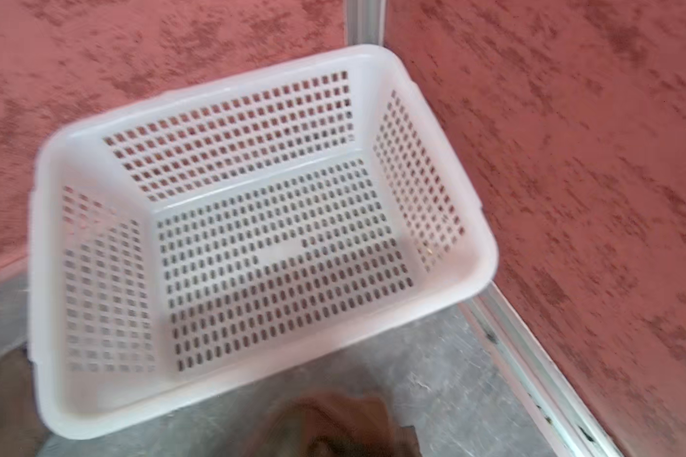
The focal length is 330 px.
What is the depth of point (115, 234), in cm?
32.1
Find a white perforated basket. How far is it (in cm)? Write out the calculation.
Position in the image: (41, 245)
Opposite edges: (29, 301), (451, 148)
Span in pixels = sqrt((451 - 29)^2 + (301 - 148)^2) = 449 px
True span: about 35.6 cm
Depth = focal length * true span / span in pixels = 330 * 35.6 / 449 = 26.2 cm
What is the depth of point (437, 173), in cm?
30.0
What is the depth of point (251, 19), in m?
0.33
